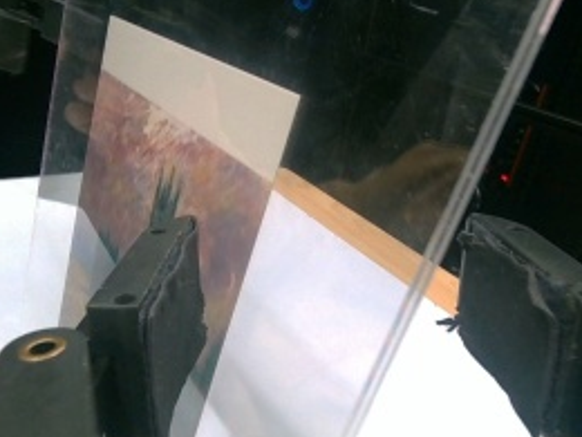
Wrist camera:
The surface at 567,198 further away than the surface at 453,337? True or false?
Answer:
true
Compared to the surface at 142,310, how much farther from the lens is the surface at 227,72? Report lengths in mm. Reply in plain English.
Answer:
The surface at 227,72 is farther by 60 mm.
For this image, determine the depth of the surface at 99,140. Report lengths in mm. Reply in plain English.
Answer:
It's 194 mm away.
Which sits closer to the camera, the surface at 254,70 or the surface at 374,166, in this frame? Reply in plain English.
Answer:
The surface at 374,166 is closer to the camera.
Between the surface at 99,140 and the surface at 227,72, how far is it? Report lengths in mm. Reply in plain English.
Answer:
Roughly 89 mm in a straight line.
